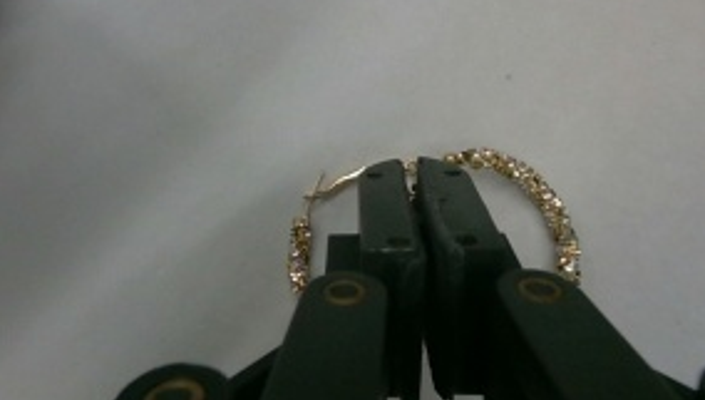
In this image, the depth of the surface at (x=611, y=175) is roughly 0.126 meters.
The distance between the lens and the surface at (x=140, y=279) is 0.121 meters.
The estimated depth of the surface at (x=251, y=316) from the camera is 0.119 meters.
From the viewpoint of this photo, the surface at (x=316, y=140) is 0.127 meters away.
The depth at the surface at (x=574, y=38) is 0.133 meters.
